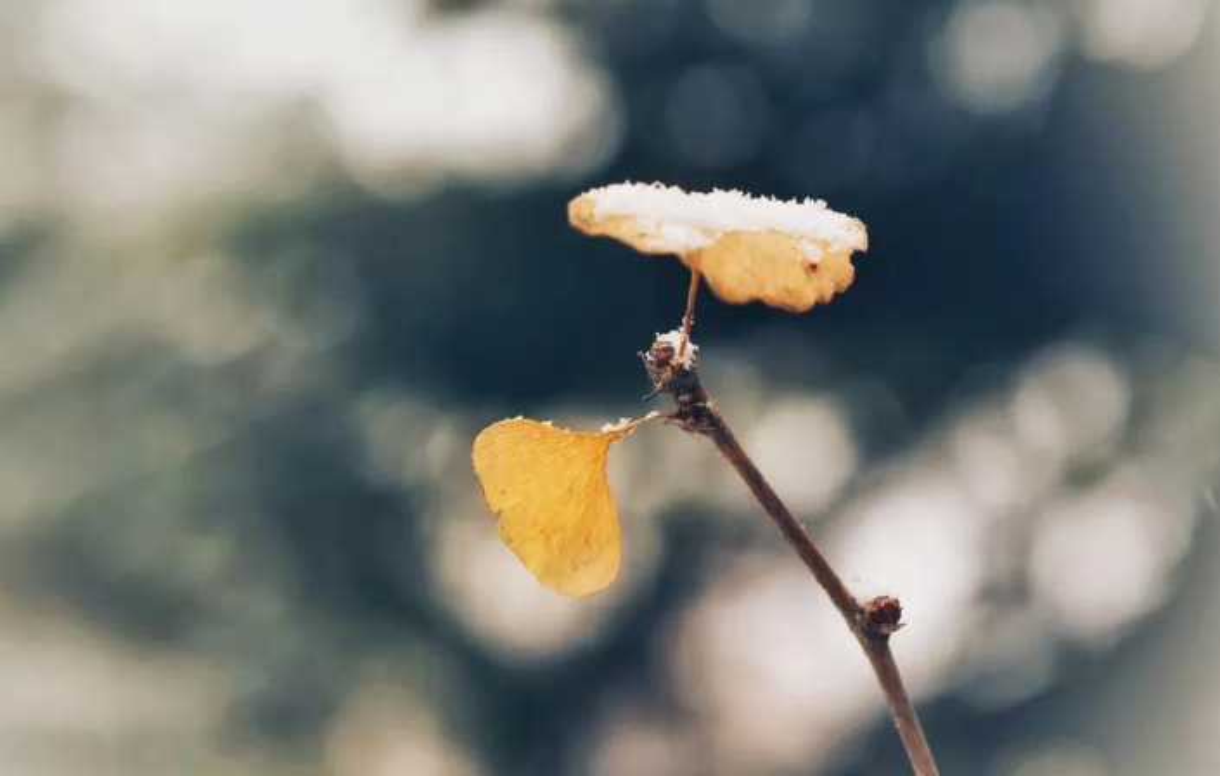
<question>In this picture, how far from the camera is the yellow leaf at <734, 239>? Roughly is fine. Reply in plain English.</question>
<answer>The camera is 28 centimetres from the yellow leaf at <734, 239>.</answer>
